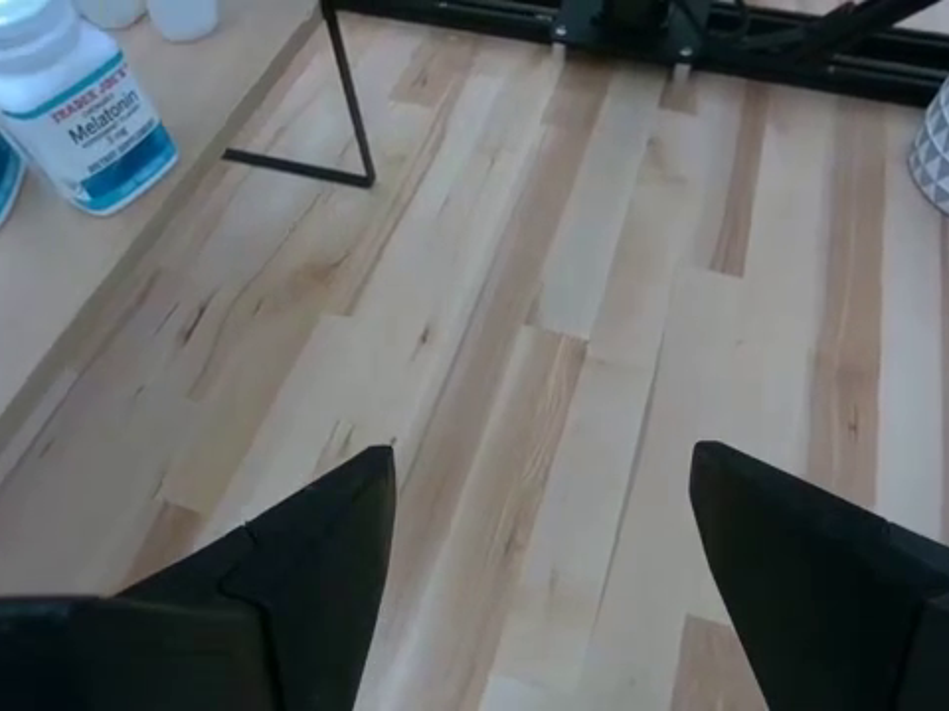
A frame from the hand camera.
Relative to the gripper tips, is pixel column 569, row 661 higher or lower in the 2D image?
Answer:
lower
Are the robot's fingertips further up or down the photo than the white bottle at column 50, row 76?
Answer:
down
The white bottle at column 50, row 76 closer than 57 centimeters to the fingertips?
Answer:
yes
